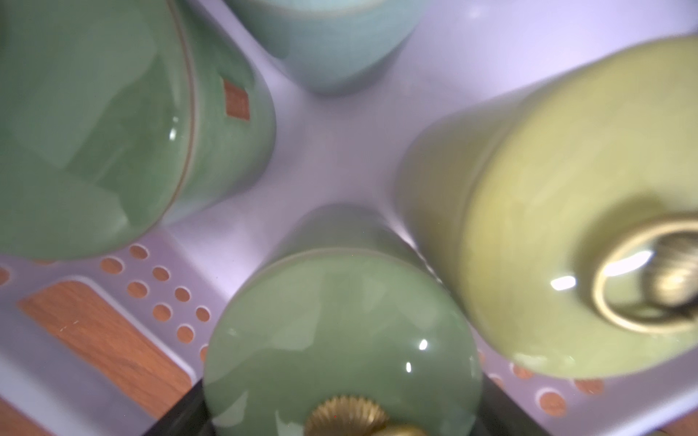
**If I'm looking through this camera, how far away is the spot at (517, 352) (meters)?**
0.065 m.

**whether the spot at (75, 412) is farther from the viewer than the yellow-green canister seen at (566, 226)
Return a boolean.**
True

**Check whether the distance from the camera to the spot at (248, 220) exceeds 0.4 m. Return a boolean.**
False

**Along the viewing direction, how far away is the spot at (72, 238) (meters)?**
0.061 m.

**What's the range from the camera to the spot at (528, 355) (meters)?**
0.064 m.

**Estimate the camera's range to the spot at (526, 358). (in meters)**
0.065 m.

